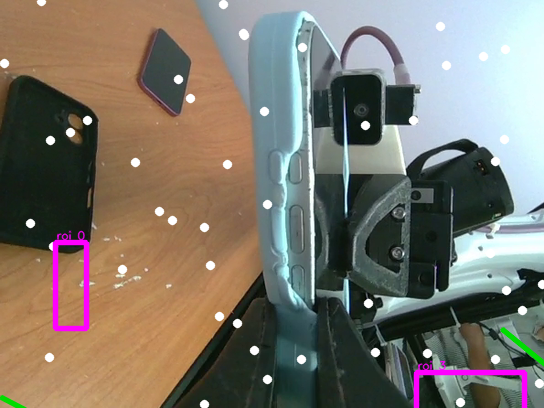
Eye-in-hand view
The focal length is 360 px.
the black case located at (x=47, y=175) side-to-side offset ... Left by 204mm.
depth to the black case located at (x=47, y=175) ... 293mm.
